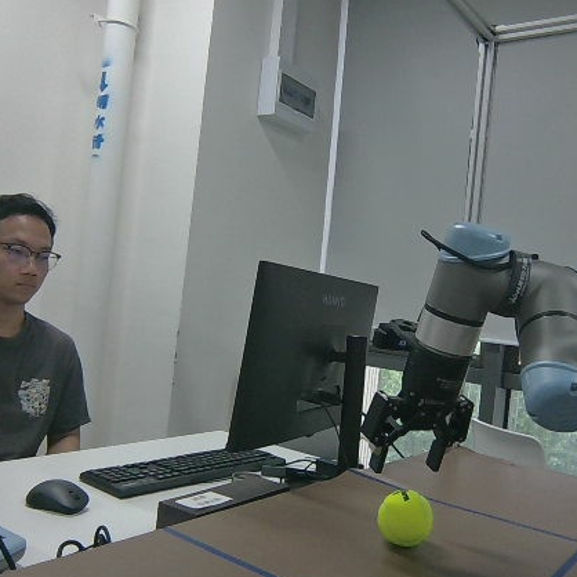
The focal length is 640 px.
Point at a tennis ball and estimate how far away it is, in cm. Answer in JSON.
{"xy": [403, 516], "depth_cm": 77.1}
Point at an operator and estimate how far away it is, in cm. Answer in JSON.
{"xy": [2, 341], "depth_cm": 154.9}
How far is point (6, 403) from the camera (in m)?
1.531
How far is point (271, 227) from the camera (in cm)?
273.3
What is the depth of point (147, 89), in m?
2.476
